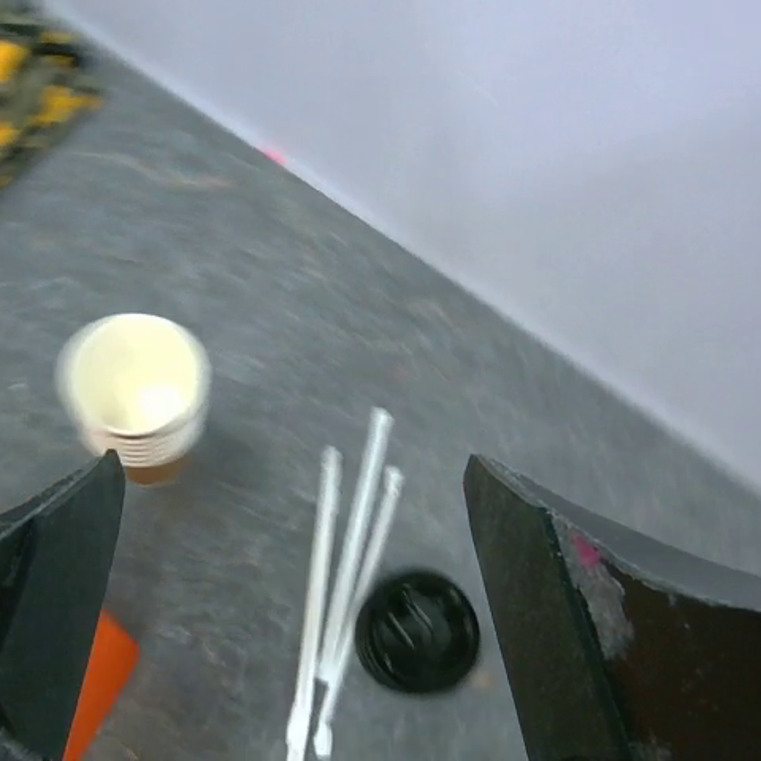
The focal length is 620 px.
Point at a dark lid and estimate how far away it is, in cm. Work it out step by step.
Location: (419, 633)
Edges: (355, 631), (479, 631)
Size in pixels = 479 − 355 = 124 px
True size ≈ 9.4 cm
Distance from the camera = focal length × true size ÷ size in pixels = 620 × 9.4 ÷ 124 = 47.0 cm
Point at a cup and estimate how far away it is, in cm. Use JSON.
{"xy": [133, 371], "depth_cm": 40.5}
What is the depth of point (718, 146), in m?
0.453
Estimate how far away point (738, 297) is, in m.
0.520
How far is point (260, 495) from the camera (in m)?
0.543
